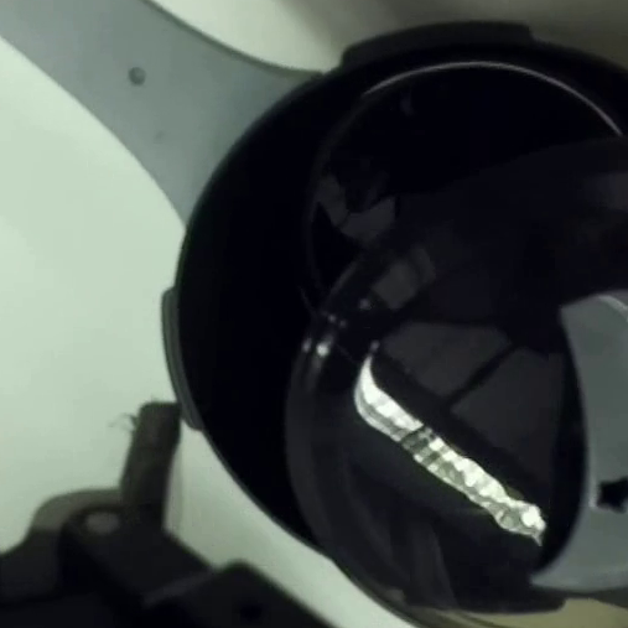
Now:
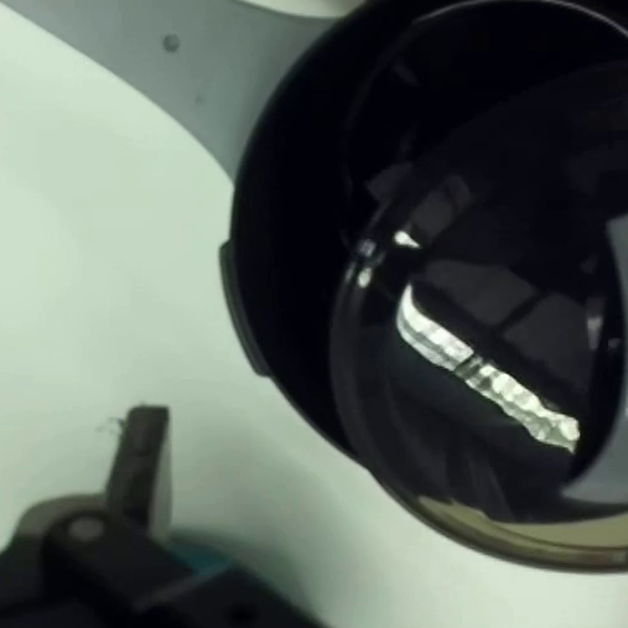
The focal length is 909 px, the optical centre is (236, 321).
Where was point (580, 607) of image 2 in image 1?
out of view
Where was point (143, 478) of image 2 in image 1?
on the gripper
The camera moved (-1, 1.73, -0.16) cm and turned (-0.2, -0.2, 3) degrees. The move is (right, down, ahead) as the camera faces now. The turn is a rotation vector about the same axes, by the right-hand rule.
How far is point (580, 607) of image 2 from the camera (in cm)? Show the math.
Same point in image 1: out of view, so can't triangulate
Estimated depth ≈ 30.4 cm
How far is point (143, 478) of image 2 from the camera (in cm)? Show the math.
Same point in image 1: it moves with the camera, so can't triangulate
Estimated depth ≈ 13.1 cm
